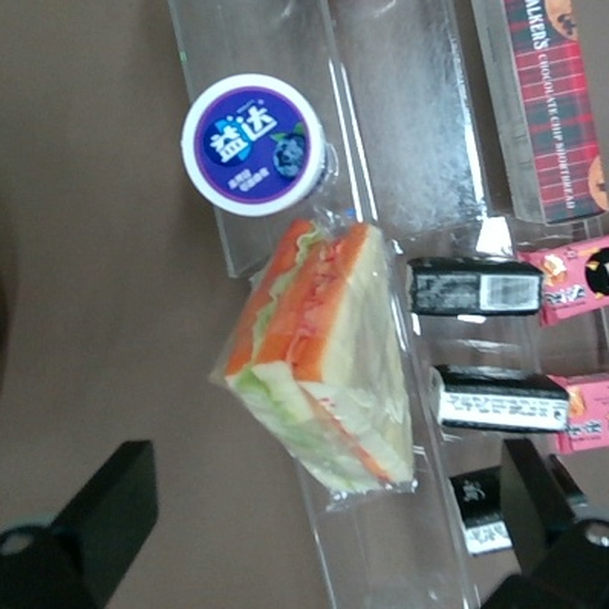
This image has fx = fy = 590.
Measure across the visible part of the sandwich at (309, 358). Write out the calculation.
Actual size ~ 13.6 cm
Edges: (290, 228), (329, 488)
Size in the image = sqrt((329 - 290)**2 + (488 - 228)**2) = 263 px
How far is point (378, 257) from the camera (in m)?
0.291
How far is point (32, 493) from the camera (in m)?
0.472
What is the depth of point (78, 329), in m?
0.463
